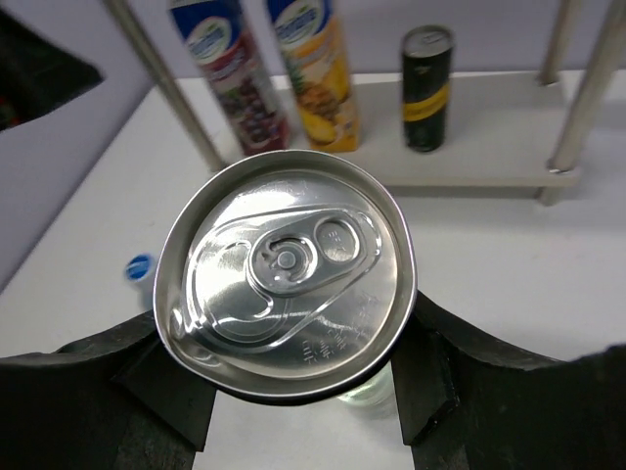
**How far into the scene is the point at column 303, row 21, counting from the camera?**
0.390 m

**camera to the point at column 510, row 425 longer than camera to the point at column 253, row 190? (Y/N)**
N

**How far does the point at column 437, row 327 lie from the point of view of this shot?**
0.090 m

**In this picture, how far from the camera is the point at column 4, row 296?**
0.635 m

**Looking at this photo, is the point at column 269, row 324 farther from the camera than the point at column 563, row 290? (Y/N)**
N

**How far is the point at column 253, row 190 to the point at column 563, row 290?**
0.449 m

